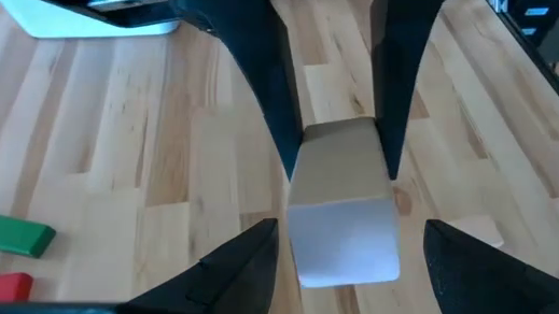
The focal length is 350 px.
1. Suppose the gripper picks items starting from the bottom of the frame and working up. Which of the green block at [17, 237] or the red block at [5, 287] does it pick second?
The green block
2. Along the image's horizontal, which way should someone push the natural wood block at [340, 207] to move it toward the green block at [17, 237], left or right?
Left
3. If a robot asked for the rightmost of the natural wood block at [340, 207] and the green block at [17, 237] picked the natural wood block at [340, 207], did it make a mistake?
No
4. If every pixel's y were replaced by height minus y, which side would the red block at [5, 287] land on, right or left?
Left
